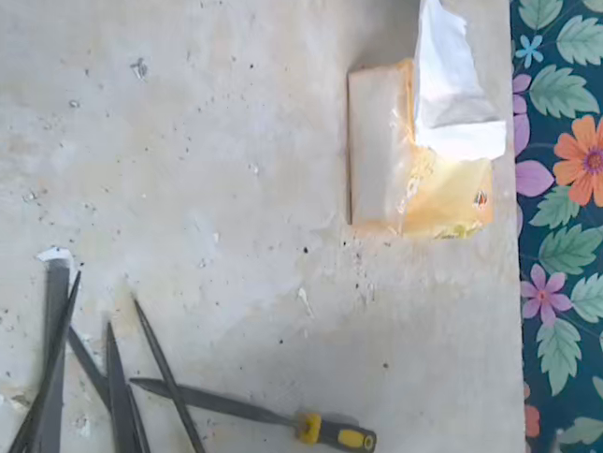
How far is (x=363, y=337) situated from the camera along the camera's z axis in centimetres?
42.5

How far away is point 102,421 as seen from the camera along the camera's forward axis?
299 millimetres

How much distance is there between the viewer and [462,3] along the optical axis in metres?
0.544

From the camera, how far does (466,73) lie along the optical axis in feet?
1.472

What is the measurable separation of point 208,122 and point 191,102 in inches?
0.50

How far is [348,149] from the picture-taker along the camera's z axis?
418 mm

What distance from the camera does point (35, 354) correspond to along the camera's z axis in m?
0.281

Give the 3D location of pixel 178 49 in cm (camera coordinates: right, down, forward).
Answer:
(-5.7, -8.2, 33.1)

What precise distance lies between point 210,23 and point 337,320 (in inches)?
7.16

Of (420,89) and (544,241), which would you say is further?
(544,241)

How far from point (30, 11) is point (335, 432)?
0.262 metres

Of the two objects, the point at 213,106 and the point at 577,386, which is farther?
the point at 577,386

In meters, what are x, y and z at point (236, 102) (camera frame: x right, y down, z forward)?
(-0.031, -0.063, 0.356)

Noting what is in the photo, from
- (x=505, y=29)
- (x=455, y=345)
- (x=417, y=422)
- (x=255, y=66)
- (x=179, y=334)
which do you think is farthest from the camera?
(x=505, y=29)

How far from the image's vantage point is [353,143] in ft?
1.351

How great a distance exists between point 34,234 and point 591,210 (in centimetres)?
51.6

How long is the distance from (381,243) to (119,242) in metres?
0.193

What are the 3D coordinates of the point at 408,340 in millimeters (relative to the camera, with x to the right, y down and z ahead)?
(82, 80, 463)

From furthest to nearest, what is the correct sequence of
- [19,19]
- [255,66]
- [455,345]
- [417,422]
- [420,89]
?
[455,345]
[417,422]
[420,89]
[255,66]
[19,19]

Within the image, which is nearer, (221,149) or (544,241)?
(221,149)

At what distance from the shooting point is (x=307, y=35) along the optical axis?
39.5 centimetres

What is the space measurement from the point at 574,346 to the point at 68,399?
1.677ft

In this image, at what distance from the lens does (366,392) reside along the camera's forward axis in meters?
0.428
